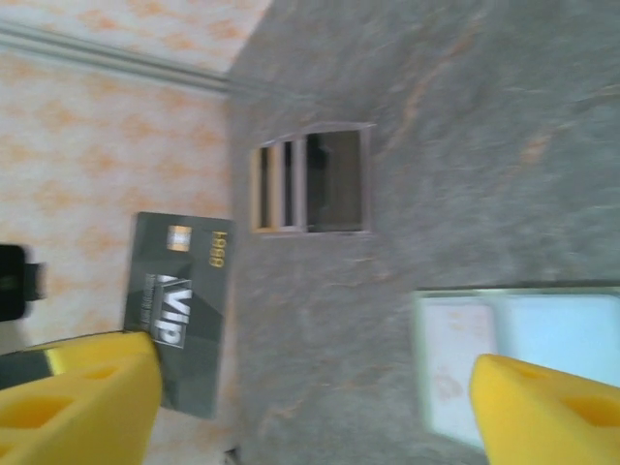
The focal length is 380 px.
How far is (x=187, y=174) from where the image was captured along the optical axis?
736 mm

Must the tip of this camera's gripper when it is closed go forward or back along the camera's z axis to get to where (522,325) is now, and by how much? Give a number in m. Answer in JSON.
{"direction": "forward", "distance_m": 0.125}

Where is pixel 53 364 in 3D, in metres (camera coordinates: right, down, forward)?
(-0.106, 0.055, 0.152)

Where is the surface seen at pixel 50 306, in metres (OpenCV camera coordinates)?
(-0.420, 0.123, 0.598)

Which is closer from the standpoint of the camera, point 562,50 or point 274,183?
point 562,50

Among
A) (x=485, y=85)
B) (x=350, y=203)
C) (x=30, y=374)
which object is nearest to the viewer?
(x=30, y=374)

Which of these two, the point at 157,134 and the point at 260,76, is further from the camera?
the point at 157,134

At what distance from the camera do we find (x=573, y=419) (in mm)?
61

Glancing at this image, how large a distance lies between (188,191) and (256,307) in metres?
0.292

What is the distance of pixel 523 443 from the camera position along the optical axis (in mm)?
71

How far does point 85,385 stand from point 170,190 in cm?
69.0

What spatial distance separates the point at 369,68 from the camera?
1.162 ft

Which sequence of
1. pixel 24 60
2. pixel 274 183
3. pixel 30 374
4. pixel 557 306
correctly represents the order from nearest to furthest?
pixel 30 374
pixel 557 306
pixel 274 183
pixel 24 60

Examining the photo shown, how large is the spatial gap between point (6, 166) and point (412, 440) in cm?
69.1

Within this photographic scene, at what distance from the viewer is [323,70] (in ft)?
1.393

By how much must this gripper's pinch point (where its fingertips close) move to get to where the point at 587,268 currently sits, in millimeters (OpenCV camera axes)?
(143, -14, 103)

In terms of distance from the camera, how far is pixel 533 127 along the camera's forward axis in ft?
0.729

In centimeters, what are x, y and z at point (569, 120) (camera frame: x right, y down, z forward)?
(14.0, -6.0, 20.6)

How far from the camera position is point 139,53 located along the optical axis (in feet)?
2.249

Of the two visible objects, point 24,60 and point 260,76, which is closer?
point 260,76

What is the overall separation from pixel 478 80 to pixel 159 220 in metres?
0.221

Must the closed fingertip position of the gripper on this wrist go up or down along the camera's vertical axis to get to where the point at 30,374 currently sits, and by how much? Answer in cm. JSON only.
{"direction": "down", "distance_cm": 2.5}

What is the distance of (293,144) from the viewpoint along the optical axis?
1.233ft

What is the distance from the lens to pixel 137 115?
2.304ft

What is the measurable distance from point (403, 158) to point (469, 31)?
0.101 meters

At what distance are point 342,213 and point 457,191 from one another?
0.359 ft

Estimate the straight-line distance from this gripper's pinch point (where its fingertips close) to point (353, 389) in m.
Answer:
0.303
